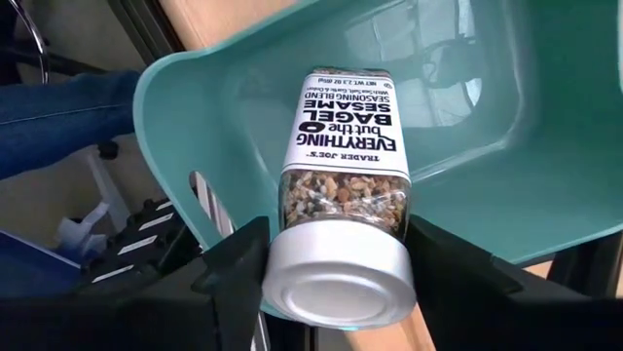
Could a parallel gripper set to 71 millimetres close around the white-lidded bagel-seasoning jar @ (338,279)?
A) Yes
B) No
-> A)
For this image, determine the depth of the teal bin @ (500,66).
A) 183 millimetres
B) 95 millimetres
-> A)
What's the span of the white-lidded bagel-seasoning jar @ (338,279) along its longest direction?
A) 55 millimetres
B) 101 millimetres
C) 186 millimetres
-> B)
